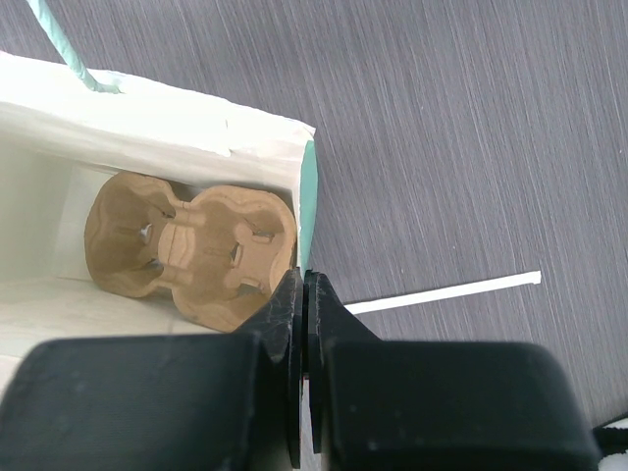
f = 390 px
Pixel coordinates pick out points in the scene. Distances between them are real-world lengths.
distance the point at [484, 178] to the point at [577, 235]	13.6 cm.
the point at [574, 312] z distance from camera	45.1 cm.
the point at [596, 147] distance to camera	43.3 cm.
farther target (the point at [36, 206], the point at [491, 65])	The point at [491, 65].
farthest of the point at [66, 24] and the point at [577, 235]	The point at [577, 235].
